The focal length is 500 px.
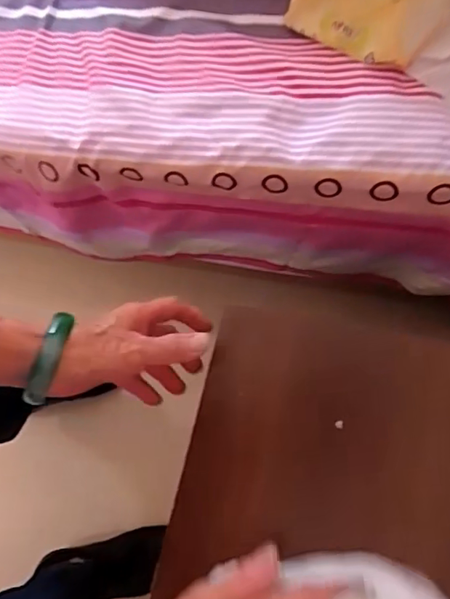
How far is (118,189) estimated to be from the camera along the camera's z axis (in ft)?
1.562

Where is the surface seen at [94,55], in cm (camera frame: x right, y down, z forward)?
(-11.8, -22.5, 46.4)

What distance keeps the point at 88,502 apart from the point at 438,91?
0.986 metres

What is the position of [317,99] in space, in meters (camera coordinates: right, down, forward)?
(0.076, -0.164, 0.398)

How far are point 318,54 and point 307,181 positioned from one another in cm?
11.2

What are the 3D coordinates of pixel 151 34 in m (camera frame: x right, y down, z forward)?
(-0.066, -0.242, 0.453)

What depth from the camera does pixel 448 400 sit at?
0.419m

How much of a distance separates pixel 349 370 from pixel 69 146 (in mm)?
314

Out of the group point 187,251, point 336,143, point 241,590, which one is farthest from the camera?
point 187,251

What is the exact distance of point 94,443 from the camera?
3.463ft

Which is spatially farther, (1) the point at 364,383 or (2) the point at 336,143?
(1) the point at 364,383

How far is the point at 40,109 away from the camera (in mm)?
477

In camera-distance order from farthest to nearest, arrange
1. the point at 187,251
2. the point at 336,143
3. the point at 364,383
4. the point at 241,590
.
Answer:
the point at 187,251 → the point at 364,383 → the point at 336,143 → the point at 241,590

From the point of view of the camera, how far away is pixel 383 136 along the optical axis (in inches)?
14.60

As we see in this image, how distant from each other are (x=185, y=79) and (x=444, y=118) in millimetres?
221

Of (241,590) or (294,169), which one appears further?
(294,169)

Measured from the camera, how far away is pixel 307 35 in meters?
0.418

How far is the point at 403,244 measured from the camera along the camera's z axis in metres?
0.433

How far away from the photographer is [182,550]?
1.464ft

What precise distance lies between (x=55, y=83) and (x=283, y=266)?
29.8 centimetres

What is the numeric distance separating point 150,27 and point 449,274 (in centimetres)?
35.8

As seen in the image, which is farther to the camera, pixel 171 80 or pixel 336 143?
pixel 171 80

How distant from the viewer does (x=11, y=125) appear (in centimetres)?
47.8
